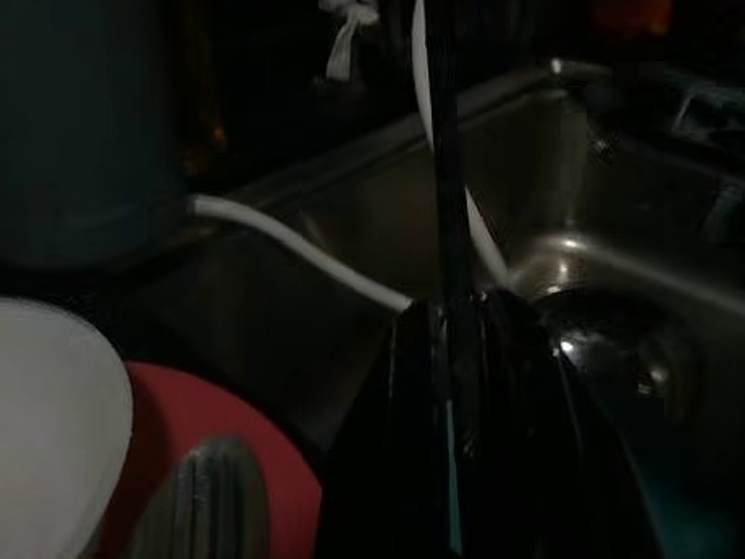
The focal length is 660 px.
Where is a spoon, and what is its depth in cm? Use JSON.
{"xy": [194, 524], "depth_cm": 19.1}
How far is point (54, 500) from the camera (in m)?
0.183
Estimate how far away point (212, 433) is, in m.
0.217
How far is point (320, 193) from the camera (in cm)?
45.9
